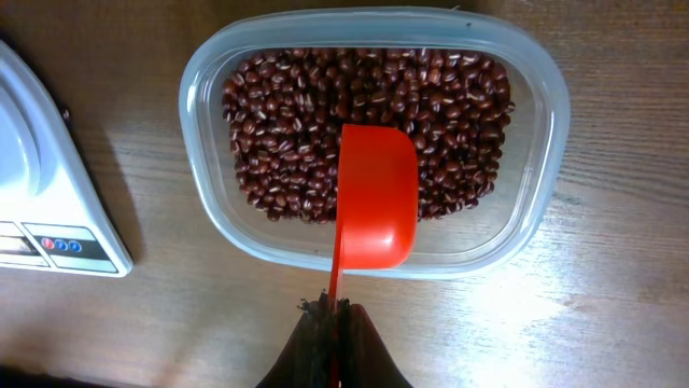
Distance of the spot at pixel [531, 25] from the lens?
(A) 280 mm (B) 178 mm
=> (B)
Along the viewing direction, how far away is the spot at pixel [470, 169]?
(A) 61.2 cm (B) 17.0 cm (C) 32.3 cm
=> (B)
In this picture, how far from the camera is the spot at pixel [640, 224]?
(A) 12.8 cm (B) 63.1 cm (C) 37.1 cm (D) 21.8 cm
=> (D)
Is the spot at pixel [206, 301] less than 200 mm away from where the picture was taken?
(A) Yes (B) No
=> (B)
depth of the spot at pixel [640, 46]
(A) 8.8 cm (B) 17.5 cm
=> (B)
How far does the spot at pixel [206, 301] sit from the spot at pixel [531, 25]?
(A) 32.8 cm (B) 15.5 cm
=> (A)
